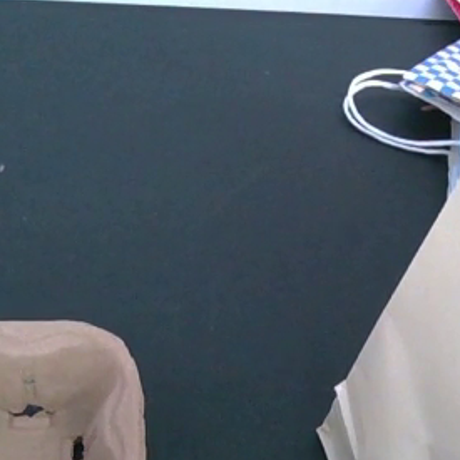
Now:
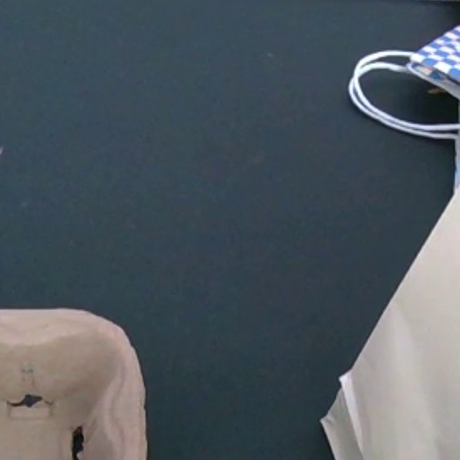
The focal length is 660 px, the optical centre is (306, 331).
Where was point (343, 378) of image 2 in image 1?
[338, 388]
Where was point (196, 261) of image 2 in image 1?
[194, 274]
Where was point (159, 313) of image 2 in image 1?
[158, 325]
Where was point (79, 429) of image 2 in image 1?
[79, 438]
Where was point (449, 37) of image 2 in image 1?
[441, 56]
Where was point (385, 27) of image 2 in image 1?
[379, 46]
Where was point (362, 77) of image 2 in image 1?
[356, 95]
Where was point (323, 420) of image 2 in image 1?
[319, 429]
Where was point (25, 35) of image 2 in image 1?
[27, 55]
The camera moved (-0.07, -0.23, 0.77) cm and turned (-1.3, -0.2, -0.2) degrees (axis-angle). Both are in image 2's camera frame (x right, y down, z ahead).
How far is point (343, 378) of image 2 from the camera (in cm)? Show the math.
Same point in image 1: (338, 388)
Lens distortion: small
Corrected for the turn = (338, 388) rotated by (1.3, 0.2, 0.2) degrees = (340, 373)
Shift in y = 373 − 378 = -5 px, too small to triangulate
Depth ≈ 31.2 cm
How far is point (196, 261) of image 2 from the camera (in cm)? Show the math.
Same point in image 1: (194, 274)
Lens distortion: small
Corrected for the turn = (194, 274) rotated by (1.3, 0.2, 0.2) degrees = (196, 259)
Shift in y = 259 − 261 = -2 px, too small to triangulate
Depth ≈ 40.1 cm
